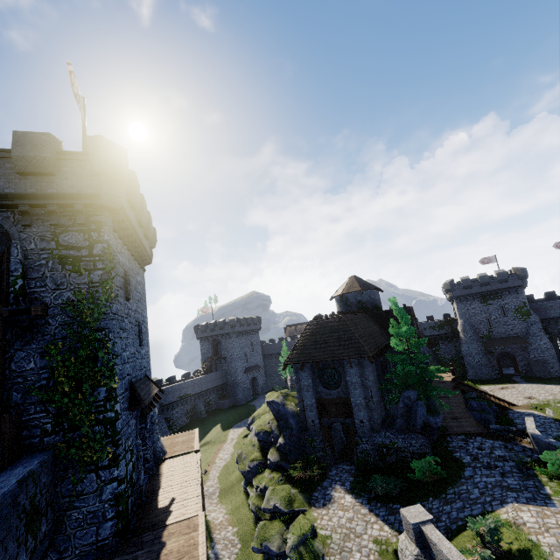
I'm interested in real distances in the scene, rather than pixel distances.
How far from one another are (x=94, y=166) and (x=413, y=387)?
2404 cm

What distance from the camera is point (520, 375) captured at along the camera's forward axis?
147ft

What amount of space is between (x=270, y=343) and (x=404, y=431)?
173 feet

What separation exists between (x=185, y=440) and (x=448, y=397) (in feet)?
77.7

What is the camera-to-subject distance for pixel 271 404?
77.4ft

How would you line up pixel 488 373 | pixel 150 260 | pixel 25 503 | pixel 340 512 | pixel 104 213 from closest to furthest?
pixel 25 503 → pixel 104 213 → pixel 340 512 → pixel 150 260 → pixel 488 373

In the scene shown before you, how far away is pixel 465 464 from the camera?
51.4 feet

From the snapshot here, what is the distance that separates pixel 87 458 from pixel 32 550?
8.64 ft

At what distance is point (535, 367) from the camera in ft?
143

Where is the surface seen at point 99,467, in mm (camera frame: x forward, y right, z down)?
(10969, -7078, 7352)

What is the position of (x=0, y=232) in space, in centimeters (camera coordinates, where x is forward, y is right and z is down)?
(1218, -1216, -207)

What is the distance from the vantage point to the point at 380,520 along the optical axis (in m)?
14.9

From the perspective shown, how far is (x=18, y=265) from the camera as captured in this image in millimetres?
11508

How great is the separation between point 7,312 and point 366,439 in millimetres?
21211

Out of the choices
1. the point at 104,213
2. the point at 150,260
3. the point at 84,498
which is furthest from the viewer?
the point at 150,260

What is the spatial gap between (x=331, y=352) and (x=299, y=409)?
18.1ft

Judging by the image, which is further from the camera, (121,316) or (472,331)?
(472,331)

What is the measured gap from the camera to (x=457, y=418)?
21.3m

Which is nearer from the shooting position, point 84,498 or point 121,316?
point 84,498

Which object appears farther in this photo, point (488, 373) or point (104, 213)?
point (488, 373)

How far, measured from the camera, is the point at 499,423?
75.0 feet

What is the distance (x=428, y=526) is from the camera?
11.4 meters

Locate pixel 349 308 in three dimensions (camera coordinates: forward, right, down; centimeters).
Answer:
(3350, 832, 340)
